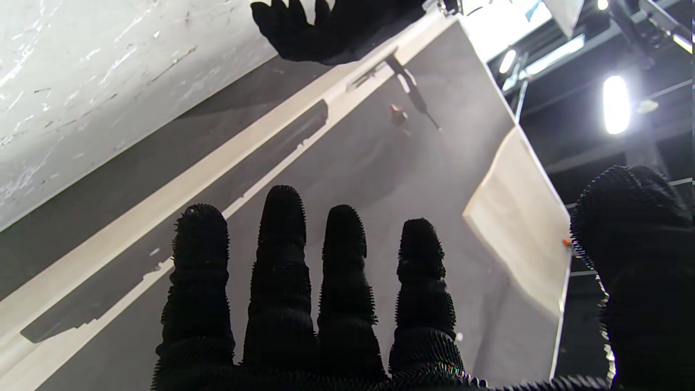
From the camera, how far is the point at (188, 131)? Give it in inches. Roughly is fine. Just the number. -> 19
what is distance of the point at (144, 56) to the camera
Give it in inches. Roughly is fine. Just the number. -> 12
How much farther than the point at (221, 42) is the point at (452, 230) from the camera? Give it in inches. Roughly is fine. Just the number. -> 16
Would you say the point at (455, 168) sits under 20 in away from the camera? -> Nope.
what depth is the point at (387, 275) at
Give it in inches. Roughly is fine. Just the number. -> 26
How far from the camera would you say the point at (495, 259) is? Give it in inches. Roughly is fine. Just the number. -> 35
